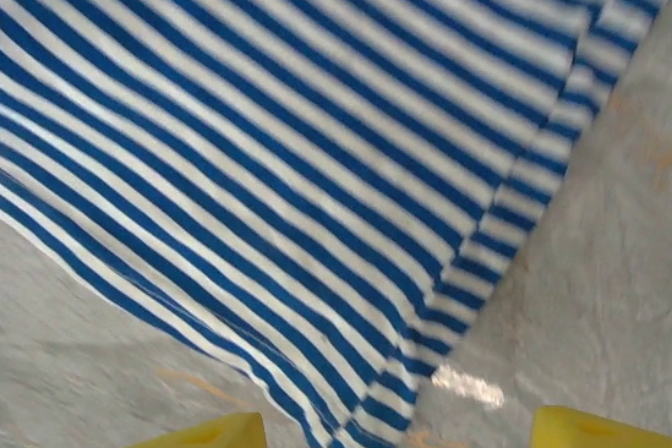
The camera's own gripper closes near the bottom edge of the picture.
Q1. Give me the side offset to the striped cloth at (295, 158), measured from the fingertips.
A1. Best guess: 31 mm left.

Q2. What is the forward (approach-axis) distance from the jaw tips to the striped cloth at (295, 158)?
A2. Still 75 mm.

